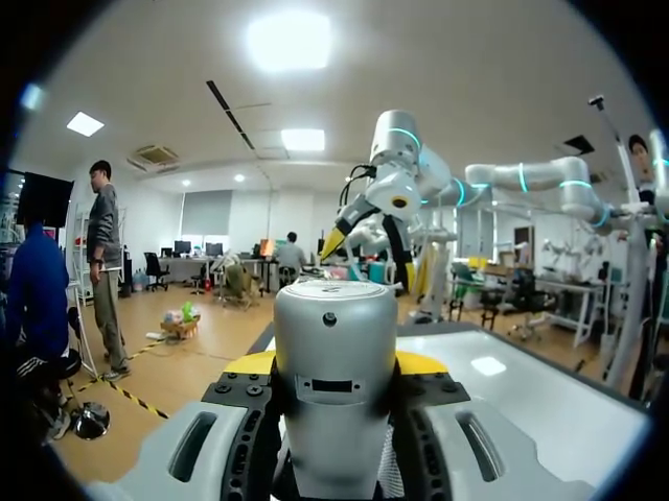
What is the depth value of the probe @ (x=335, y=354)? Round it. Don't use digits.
Seven centimetres.
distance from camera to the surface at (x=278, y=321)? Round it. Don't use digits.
Eight centimetres.
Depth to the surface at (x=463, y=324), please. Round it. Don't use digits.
Sixty-four centimetres.
